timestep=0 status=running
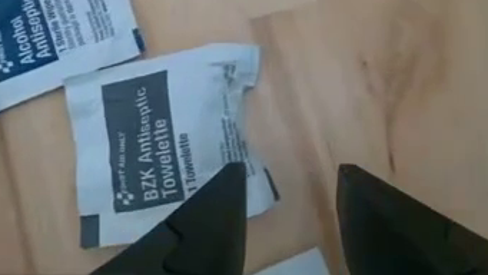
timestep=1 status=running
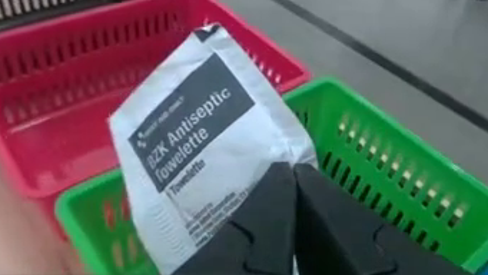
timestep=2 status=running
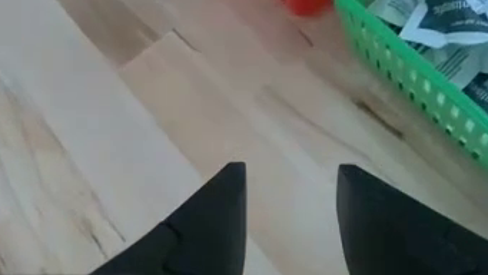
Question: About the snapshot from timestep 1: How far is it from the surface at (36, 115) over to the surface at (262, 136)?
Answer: about 202 mm

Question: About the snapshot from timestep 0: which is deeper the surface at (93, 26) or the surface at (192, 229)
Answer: the surface at (93, 26)

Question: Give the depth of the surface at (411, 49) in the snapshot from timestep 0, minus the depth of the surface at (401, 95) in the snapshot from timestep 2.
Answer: -85 mm

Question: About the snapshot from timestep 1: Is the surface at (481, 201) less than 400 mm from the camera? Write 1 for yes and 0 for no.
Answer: 1

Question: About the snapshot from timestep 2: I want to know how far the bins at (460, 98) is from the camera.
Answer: about 154 mm

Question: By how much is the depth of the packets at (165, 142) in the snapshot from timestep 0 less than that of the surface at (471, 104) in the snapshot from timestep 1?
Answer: 1645 mm

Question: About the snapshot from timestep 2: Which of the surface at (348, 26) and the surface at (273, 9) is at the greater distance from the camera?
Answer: the surface at (273, 9)

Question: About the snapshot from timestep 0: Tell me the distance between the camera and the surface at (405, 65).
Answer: about 132 mm

